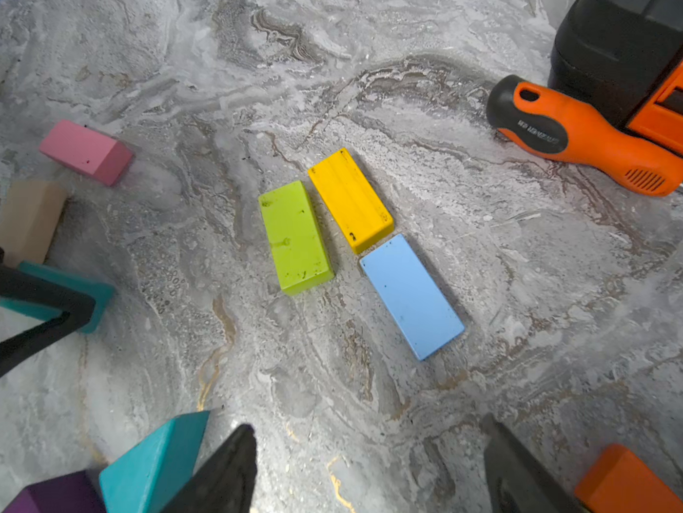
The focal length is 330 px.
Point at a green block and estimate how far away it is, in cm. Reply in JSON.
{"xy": [300, 257], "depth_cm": 18.8}
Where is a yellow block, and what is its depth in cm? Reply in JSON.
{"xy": [362, 217], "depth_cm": 19.4}
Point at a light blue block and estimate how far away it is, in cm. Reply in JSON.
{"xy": [423, 315], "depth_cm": 17.1}
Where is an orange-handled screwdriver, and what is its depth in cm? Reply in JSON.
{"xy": [550, 123], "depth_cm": 18.4}
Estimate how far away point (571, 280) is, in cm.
18.3
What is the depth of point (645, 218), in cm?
19.0
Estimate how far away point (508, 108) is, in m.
0.192
